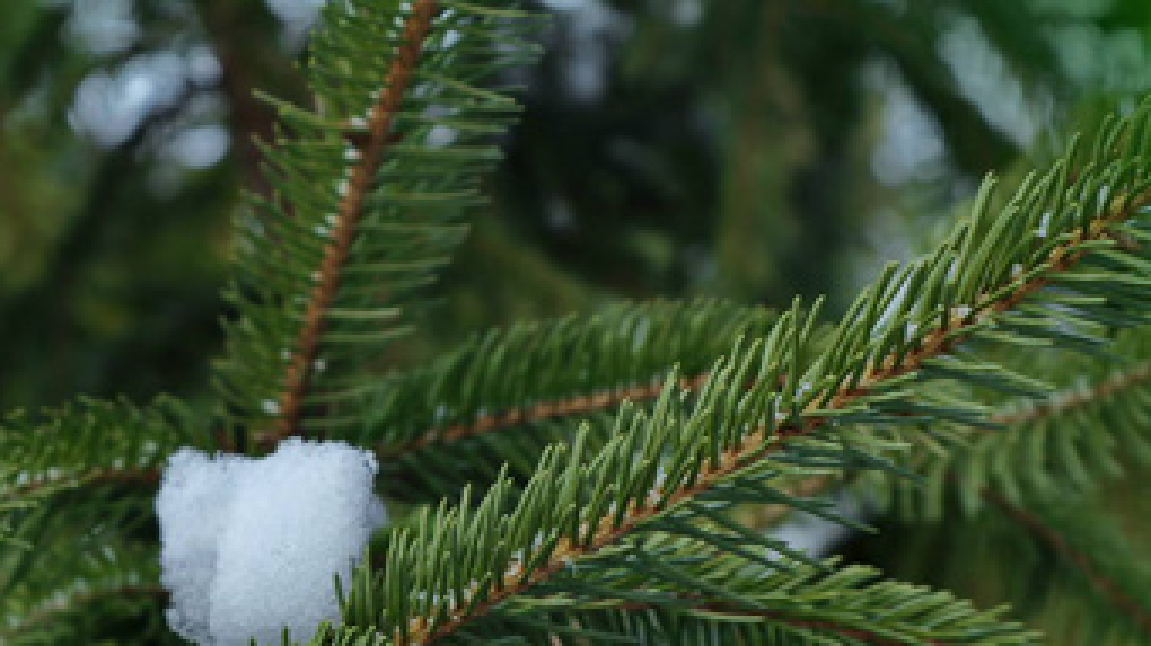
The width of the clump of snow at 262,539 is 0.038 m.
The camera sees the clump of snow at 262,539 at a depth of 0.349 m.
